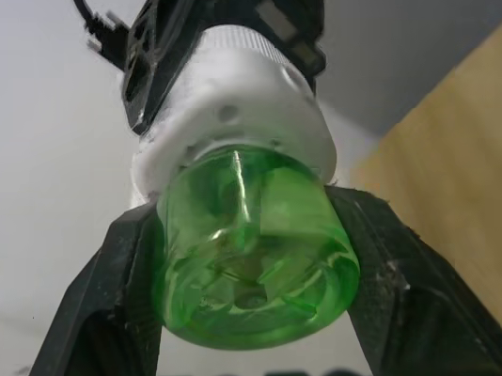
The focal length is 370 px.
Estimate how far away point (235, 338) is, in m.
0.089
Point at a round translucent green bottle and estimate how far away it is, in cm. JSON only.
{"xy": [257, 267], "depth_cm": 7.8}
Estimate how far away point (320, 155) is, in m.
0.100
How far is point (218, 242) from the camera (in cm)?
7.2
